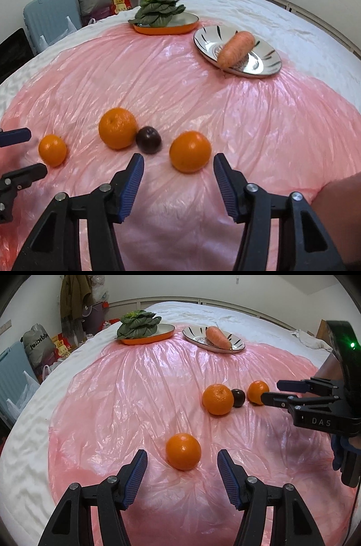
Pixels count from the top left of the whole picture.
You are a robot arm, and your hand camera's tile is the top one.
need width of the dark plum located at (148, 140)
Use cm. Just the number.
2.7
